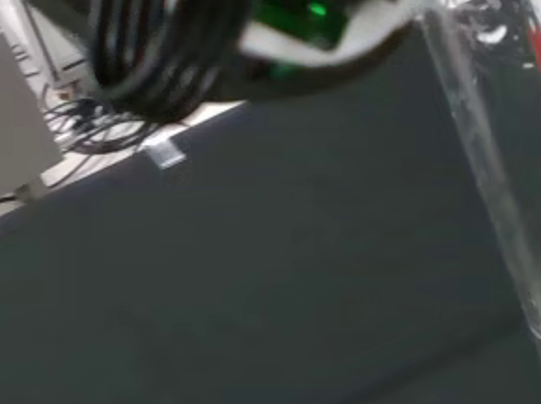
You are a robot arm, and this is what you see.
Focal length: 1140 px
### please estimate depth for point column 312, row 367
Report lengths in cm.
59.0 centimeters

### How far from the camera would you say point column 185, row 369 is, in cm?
61.5 centimeters

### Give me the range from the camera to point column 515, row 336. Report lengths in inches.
22.5 inches

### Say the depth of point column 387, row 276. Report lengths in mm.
638 millimeters

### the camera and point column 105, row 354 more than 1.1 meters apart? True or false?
false

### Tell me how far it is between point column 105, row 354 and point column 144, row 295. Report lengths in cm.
5.3 centimeters

